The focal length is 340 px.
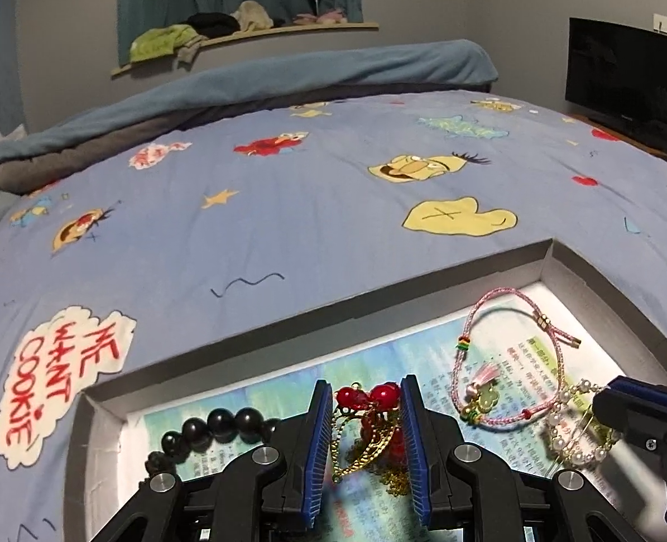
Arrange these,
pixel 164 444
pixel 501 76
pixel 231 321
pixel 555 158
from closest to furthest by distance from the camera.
pixel 164 444, pixel 231 321, pixel 555 158, pixel 501 76

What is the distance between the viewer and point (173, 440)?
14.1cm

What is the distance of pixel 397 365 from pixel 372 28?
89.96 inches

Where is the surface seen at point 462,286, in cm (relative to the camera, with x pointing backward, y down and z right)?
(-18.2, 0.8, 7.2)

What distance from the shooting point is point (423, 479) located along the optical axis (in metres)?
0.064

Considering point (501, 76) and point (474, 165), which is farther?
point (501, 76)

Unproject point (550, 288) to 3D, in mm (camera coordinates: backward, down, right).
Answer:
(-189, 8, 139)

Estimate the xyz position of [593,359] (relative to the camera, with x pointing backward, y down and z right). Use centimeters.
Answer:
(-14.6, 4.6, 14.4)

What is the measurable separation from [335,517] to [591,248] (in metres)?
0.274

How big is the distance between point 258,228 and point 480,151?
32.9cm

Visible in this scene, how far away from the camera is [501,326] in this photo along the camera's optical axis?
0.178 metres

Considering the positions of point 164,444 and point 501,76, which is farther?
point 501,76

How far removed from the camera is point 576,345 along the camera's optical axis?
156 mm

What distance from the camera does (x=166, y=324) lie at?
0.728 feet

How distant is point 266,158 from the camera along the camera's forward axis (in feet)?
1.625

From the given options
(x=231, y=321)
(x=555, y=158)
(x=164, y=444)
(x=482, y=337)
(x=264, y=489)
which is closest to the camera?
(x=264, y=489)

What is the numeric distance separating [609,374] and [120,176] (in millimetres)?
752

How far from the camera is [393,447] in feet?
0.390

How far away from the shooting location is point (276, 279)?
0.247 metres

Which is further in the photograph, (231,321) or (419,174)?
(419,174)

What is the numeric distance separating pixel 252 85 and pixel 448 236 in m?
0.836

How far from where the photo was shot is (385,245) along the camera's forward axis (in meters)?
0.264

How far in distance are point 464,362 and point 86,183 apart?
0.785 m
